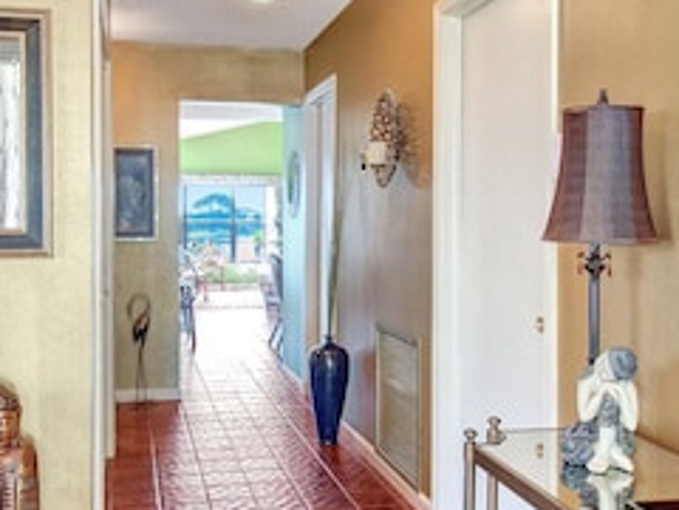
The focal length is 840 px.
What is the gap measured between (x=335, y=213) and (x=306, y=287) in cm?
130

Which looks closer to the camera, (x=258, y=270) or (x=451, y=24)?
(x=451, y=24)

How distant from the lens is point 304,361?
7.05m

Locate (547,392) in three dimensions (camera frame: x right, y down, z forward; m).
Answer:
(0.68, 0.44, 2.79)

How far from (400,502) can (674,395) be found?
7.46ft

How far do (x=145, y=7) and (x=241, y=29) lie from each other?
0.85 meters

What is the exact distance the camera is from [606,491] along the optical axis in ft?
5.86

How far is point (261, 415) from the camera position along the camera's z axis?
6.00m

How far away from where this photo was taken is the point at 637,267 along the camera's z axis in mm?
2287

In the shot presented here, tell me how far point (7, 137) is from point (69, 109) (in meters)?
0.19

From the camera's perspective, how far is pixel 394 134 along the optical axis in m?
4.26

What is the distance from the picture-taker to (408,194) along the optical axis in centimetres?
418

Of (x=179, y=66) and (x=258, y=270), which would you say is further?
(x=258, y=270)

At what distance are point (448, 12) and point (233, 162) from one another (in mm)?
10019

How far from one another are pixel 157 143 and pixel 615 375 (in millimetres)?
5115

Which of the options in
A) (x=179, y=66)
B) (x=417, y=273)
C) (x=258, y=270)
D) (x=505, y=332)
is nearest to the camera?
(x=505, y=332)

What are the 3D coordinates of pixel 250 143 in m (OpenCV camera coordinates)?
(-1.45, -1.82, 13.57)

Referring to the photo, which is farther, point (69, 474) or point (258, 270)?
point (258, 270)

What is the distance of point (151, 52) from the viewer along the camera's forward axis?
6.45 m

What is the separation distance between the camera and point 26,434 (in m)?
2.42

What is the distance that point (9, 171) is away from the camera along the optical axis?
94.5 inches

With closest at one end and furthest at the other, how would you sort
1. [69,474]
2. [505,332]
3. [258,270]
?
[69,474] < [505,332] < [258,270]

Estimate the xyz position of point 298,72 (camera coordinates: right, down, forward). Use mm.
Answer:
(-339, -1483, 6791)
